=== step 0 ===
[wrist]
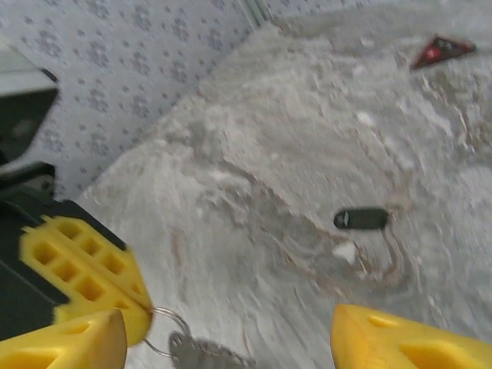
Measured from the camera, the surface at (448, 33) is 0.467 metres away.
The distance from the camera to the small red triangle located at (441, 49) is 0.439 metres.
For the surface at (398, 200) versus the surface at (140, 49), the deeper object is the surface at (140, 49).
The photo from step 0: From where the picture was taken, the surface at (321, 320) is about 0.291 metres away.
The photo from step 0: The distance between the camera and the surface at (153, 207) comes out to 0.525 metres.
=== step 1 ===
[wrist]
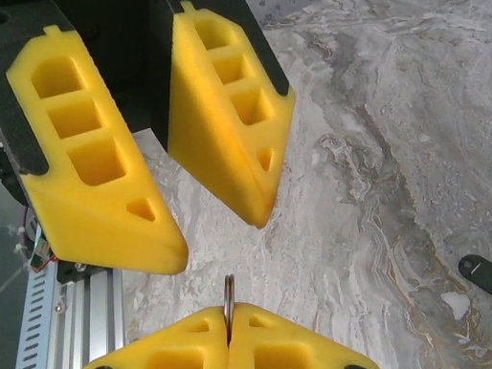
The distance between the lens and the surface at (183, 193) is 0.462 metres.
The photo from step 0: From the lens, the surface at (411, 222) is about 0.313 metres away.
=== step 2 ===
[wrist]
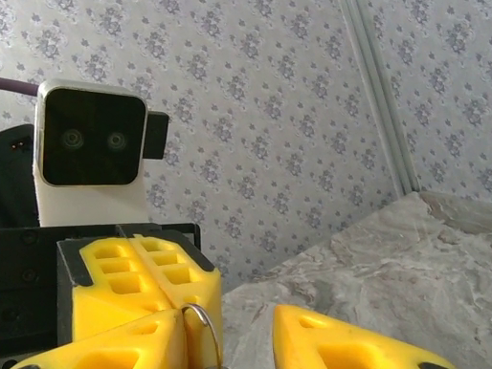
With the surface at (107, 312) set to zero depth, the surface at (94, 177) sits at 0.060 metres.
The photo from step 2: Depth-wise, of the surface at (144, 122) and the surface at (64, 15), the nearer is the surface at (144, 122).
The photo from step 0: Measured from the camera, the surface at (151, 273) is 0.429 metres away.
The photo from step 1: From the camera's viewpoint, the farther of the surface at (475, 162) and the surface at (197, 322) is the surface at (475, 162).
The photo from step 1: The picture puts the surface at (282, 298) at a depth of 0.346 metres.
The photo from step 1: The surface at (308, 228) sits 0.383 metres from the camera.
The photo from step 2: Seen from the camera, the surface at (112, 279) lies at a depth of 0.115 metres.
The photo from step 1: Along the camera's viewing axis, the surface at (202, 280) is 0.380 metres out.
